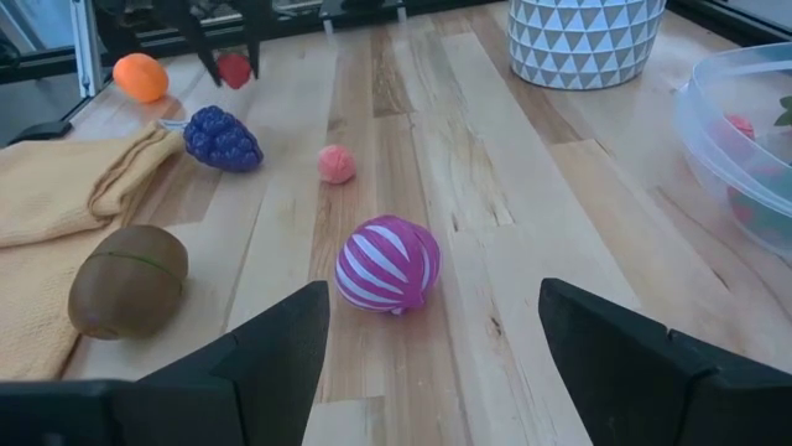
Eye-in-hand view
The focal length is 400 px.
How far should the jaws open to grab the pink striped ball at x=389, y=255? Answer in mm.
I'd put it at 47 mm.
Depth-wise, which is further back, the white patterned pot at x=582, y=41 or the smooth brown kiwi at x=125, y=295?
The white patterned pot, it's more distant.
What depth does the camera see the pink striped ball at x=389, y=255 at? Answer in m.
Close to 0.187 m.
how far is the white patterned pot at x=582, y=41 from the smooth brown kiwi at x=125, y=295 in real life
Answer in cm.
Approximately 36.8 cm.
